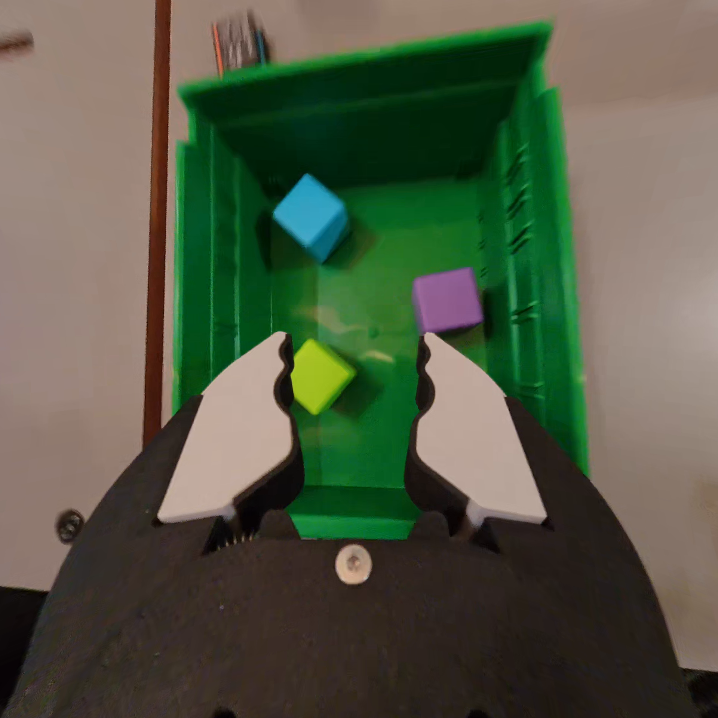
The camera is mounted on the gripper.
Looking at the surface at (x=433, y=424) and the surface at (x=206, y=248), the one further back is the surface at (x=206, y=248).
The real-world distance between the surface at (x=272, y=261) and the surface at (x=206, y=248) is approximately 8.2 centimetres.
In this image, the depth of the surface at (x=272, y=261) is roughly 27.4 centimetres.
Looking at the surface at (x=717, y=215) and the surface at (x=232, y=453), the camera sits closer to the surface at (x=232, y=453).
